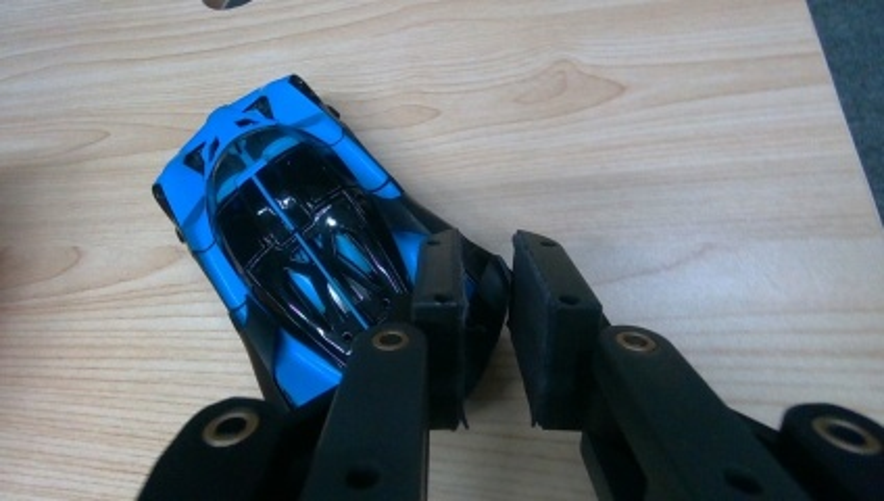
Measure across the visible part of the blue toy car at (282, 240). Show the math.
Real size ≈ 5.6 cm
Edges: (223, 300), (368, 155)
Size in the image = √((368 - 223)² + (300 - 155)²) = 205 px
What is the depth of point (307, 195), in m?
0.11
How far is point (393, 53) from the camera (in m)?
0.19
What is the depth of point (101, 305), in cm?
17.1
